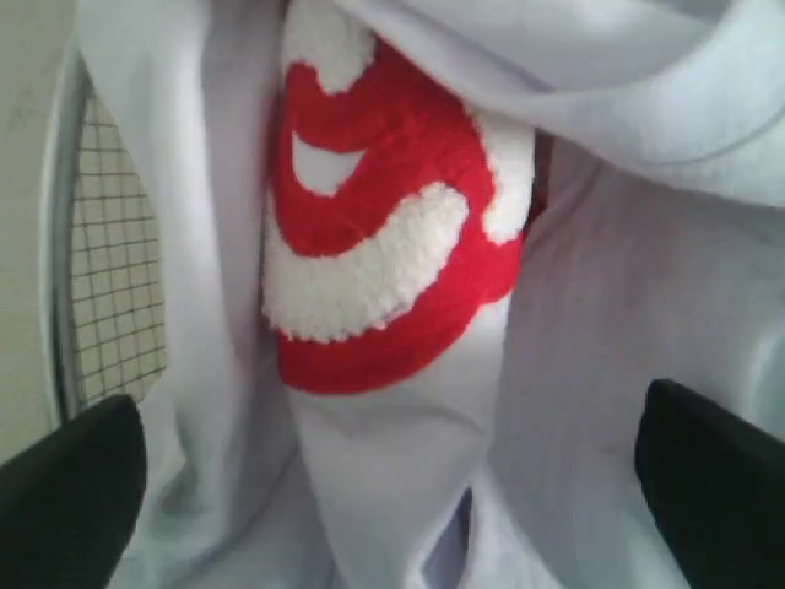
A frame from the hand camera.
Pointing the fingers straight at the red lettering near (383, 358) calls for a shift of 1mm left and 18mm up.
